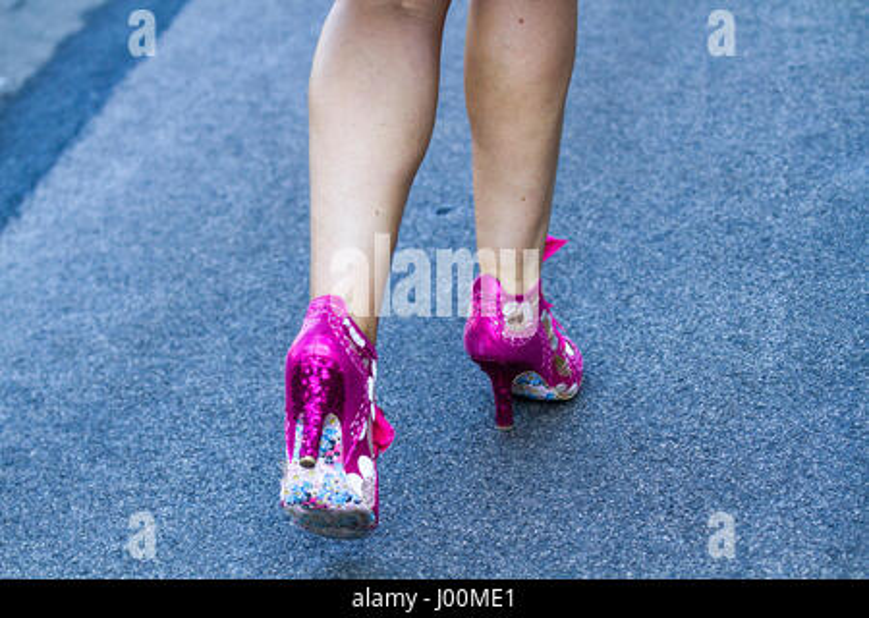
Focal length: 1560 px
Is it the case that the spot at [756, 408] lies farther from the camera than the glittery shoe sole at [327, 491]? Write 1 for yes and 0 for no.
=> 1
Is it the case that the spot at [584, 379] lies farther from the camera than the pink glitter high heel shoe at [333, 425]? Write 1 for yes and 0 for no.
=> 1
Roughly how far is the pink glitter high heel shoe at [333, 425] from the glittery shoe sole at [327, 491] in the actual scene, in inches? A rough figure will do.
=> 2 inches.
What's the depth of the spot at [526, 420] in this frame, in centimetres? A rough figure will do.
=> 164 centimetres.
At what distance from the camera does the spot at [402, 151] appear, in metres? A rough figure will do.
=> 1.37 metres.
